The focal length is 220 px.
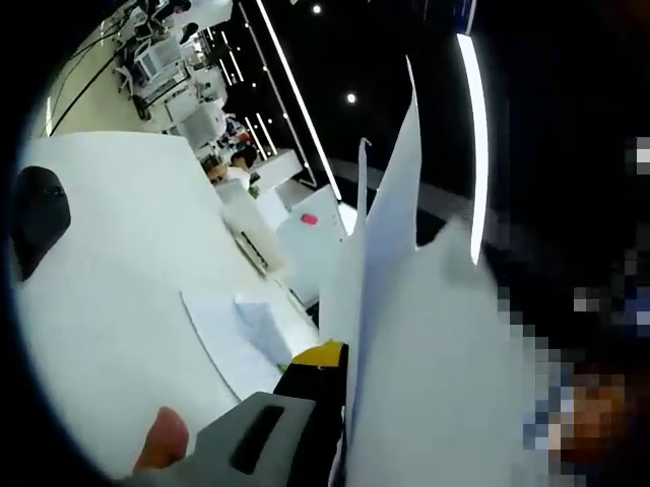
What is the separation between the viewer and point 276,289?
1.025 m

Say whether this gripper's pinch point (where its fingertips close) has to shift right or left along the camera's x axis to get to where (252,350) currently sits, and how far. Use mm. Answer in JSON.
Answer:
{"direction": "left", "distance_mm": 156}

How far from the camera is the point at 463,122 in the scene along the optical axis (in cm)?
175.3

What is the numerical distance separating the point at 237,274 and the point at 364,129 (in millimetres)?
3234

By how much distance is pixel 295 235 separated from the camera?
1411 millimetres

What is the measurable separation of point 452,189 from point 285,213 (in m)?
2.195

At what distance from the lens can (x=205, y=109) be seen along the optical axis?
4.978 ft

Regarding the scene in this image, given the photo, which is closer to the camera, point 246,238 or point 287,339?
point 287,339

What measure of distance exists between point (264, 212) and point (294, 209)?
0.742ft

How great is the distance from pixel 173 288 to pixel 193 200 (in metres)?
0.394

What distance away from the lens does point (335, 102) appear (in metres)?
3.088

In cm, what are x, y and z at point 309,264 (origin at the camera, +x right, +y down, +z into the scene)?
(-25.8, 14.9, 161.8)

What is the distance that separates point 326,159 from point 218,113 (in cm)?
277.9

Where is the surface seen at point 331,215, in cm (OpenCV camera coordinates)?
(-8.1, -20.5, 150.3)

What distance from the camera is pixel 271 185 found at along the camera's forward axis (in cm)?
503.1

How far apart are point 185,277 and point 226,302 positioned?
119 mm

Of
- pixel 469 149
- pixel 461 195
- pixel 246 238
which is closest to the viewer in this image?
pixel 246 238

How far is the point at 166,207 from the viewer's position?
28.7cm

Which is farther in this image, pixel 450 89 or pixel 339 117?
pixel 339 117

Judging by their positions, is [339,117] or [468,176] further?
[339,117]

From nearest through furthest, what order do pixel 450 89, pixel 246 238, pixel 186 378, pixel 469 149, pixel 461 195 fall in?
pixel 186 378, pixel 246 238, pixel 450 89, pixel 469 149, pixel 461 195

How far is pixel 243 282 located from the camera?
1.802 feet

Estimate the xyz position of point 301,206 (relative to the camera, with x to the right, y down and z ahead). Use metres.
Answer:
(-0.264, -0.241, 1.321)

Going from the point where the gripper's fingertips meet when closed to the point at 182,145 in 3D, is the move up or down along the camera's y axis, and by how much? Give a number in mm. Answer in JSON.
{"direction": "up", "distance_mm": 440}

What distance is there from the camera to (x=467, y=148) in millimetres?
1929

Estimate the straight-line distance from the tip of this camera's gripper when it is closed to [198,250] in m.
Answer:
0.371

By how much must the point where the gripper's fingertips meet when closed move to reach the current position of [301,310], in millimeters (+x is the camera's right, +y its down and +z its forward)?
(-281, 397, 1261)
